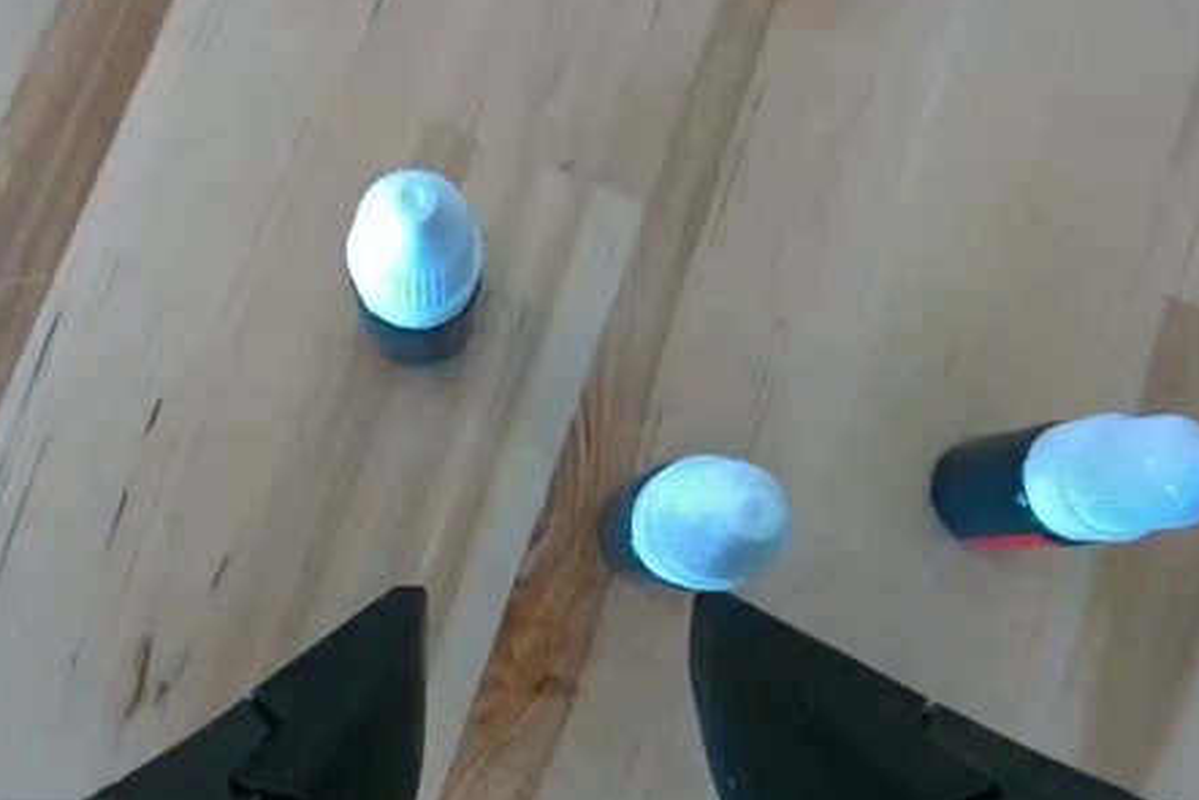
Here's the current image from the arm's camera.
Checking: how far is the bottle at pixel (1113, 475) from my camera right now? About 11.5 cm
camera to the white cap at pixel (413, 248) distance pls About 10.7 cm
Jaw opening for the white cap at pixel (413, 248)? About 1.7 cm
